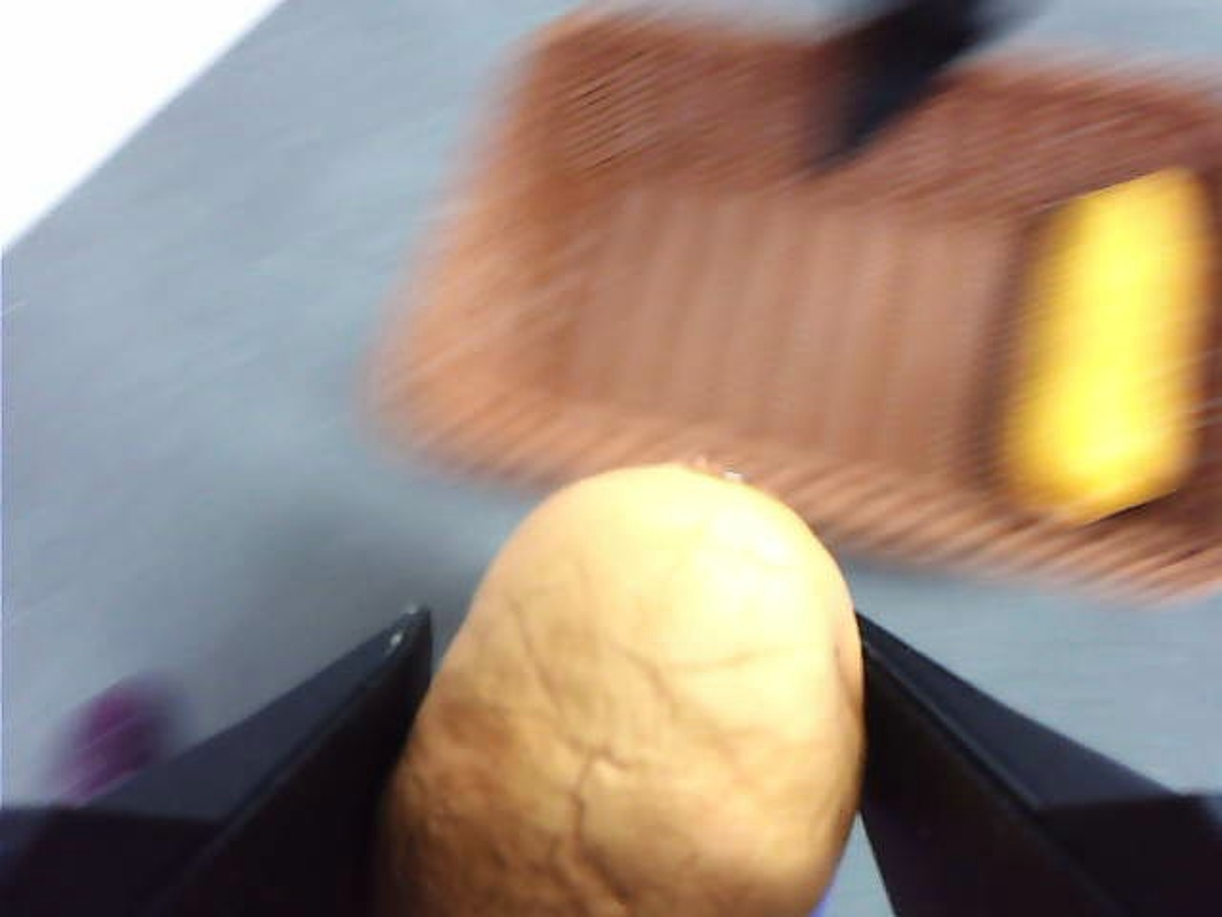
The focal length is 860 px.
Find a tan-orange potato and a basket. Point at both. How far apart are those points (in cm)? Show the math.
Tan-orange potato: at (640, 698), depth ≈ 8.7 cm
Basket: at (764, 308), depth ≈ 38.9 cm
Offset in the image plane ≈ 11.0 cm
Depth offset = 38.9 − 8.7 = 30.2 cm
Distance = √(offset in the image plane² + depth offset²) = √(11.0² + 30.2²) = 32.1 cm
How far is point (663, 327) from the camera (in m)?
0.402
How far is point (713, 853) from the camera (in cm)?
8.3
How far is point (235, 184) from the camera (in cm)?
60.0
